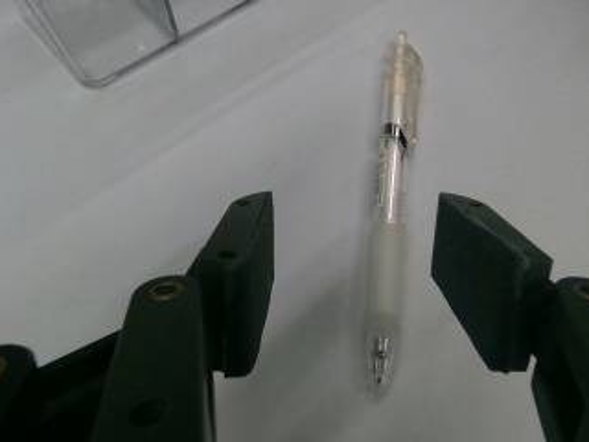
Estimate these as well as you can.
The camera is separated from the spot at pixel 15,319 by 14 cm.
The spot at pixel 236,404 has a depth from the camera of 13 cm.
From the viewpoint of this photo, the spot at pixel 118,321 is 14 cm away.
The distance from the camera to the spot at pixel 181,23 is 18 cm.
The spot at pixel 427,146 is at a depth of 16 cm.
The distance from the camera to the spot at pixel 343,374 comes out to 13 cm.
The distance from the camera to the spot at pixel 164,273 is 14 cm.
